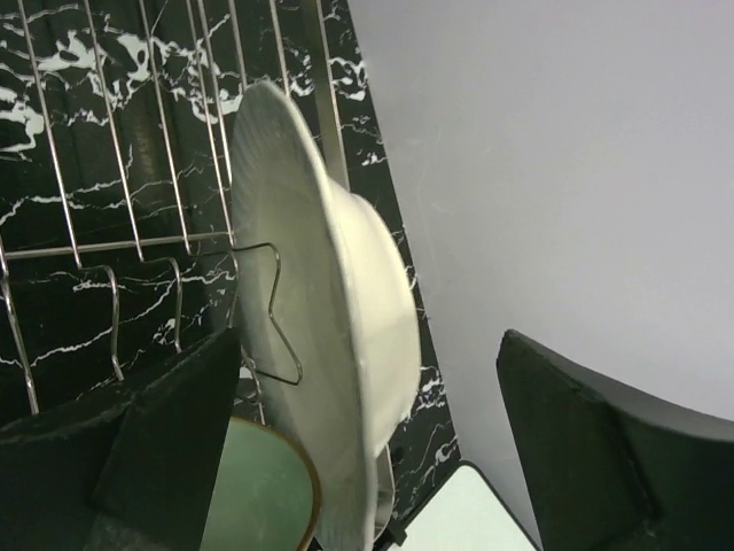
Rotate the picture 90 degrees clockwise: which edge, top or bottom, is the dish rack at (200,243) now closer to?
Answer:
top
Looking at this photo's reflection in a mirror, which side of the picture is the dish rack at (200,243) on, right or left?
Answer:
right
